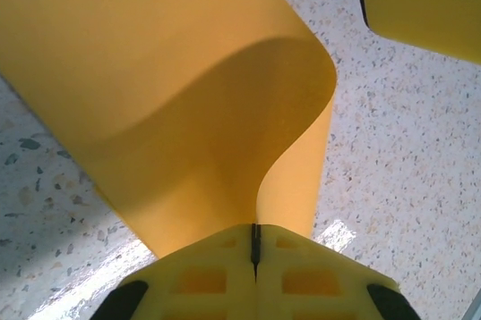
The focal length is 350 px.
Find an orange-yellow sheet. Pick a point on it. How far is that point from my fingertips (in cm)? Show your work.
Where the fingertips would meet: pixel (256, 244), depth ≈ 9.3 cm
Orange-yellow sheet: pixel (139, 22), depth ≈ 11.1 cm
Ahead = object depth - fingertip depth = 11.1 - 9.3 = 1.8 cm
Right of the fingertips ≈ -3.7 cm
Down from the fingertips ≈ -6.4 cm
Straight-line distance = √(ahead² + right² + down²) = √(1.8² + (-3.7)² + (-6.4)²) = 7.6 cm
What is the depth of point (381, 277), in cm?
6.5
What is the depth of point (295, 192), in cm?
15.2
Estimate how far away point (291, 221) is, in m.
0.151
